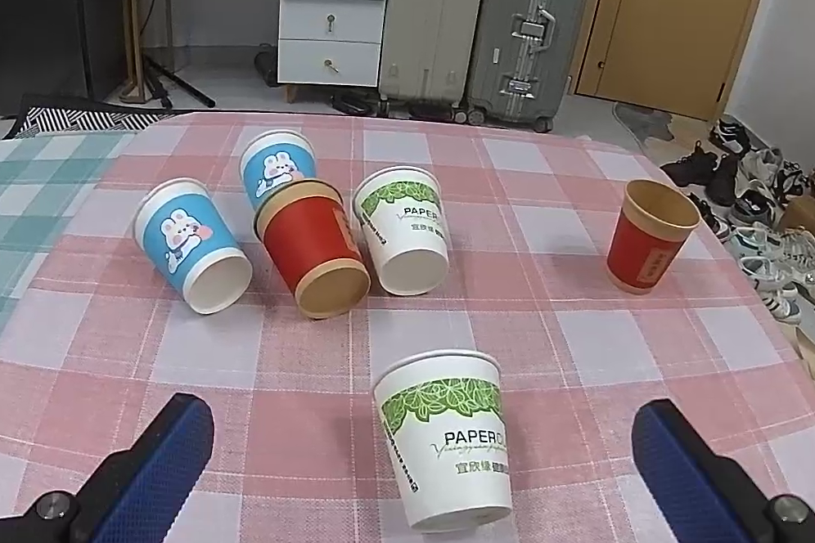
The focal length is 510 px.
Measured along its longest side, the red cup at pixel (300, 225) is about 10.5 centimeters.
The red cup at pixel (300, 225) is roughly 6.0 centimeters across.
Of the green-leaf paper cup at pixel (441, 402) and the white-and-green paper cup at pixel (395, 203), the one farther from the camera is the white-and-green paper cup.
A straight line from the red cup at pixel (300, 225) to the green-leaf paper cup at pixel (441, 402) would be 17.3 centimeters long.
